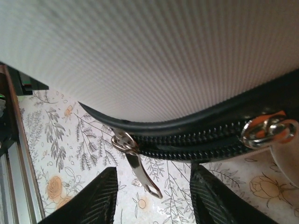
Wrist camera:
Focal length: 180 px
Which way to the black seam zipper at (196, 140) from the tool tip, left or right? Relative to my fingers, the black seam zipper at (196, 140) is on my right.
